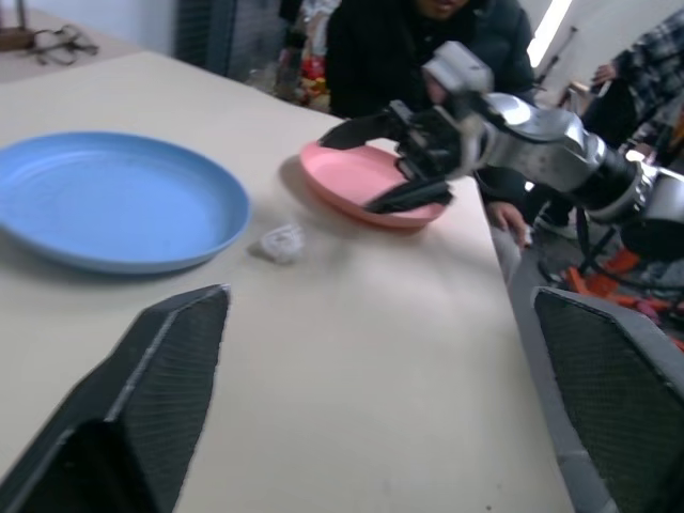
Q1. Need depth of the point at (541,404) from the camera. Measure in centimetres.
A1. 31.9 centimetres

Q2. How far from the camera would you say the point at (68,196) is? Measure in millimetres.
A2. 324 millimetres

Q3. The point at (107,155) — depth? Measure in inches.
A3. 14.9 inches

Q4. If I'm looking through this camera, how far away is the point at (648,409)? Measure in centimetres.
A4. 6.4 centimetres

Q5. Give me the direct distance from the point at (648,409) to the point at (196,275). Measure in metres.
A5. 0.289 metres

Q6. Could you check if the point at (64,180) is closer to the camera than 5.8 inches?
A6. nope

